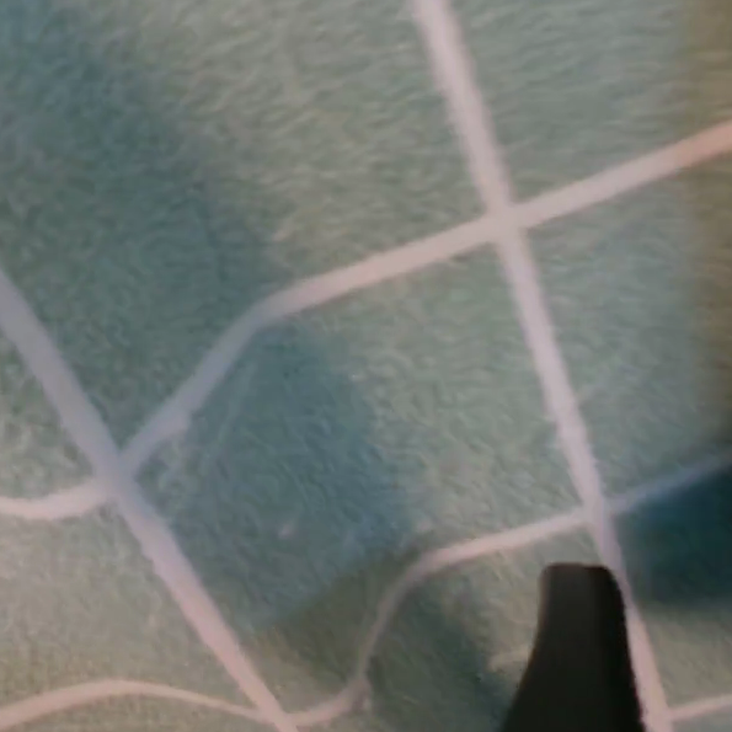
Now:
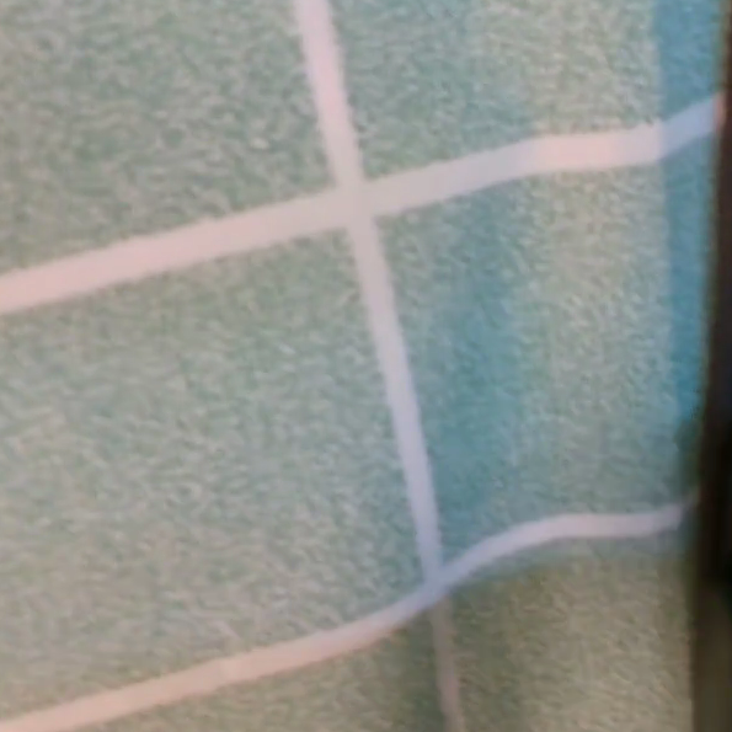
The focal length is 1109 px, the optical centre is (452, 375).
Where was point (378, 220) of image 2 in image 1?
moved
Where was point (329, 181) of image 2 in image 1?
moved
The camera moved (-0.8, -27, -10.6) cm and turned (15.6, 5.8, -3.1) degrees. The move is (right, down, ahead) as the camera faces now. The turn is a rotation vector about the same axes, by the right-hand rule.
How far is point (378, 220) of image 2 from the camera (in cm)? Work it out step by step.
In image 1: it moved, so can't triangulate
Depth by eye ≈ 9.6 cm
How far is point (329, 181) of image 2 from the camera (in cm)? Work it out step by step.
In image 1: it moved, so can't triangulate
Depth by eye ≈ 9.4 cm
